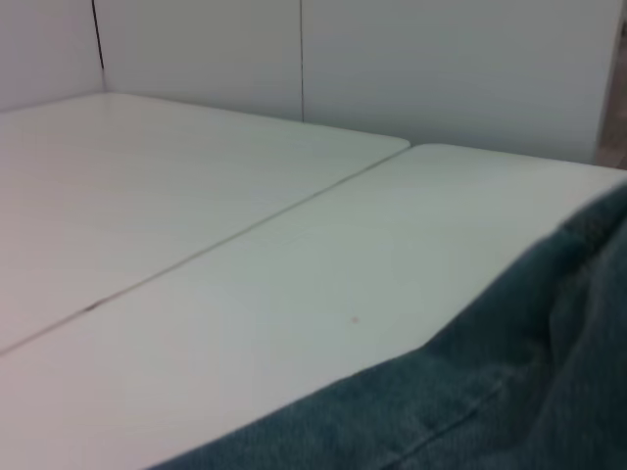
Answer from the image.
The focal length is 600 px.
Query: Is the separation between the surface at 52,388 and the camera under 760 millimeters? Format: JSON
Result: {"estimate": true}
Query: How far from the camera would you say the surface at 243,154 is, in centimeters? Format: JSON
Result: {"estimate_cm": 70.1}
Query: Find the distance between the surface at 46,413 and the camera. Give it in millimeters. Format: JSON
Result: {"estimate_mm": 297}
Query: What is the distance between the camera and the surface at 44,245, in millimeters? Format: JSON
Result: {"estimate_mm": 479}
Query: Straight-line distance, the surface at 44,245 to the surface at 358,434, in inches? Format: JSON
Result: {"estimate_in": 12.6}
